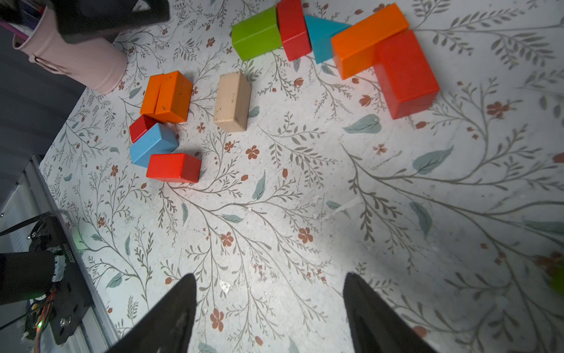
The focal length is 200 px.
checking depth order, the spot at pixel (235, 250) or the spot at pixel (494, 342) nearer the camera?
the spot at pixel (494, 342)
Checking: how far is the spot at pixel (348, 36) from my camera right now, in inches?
7.4 in or so.
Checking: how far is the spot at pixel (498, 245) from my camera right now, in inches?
I'd say 5.5 in.
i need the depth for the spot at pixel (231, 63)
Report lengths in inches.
Estimated at 11.0 in.
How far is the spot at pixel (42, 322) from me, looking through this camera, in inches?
About 11.0 in from the camera.
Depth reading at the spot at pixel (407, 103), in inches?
About 6.3 in from the camera.
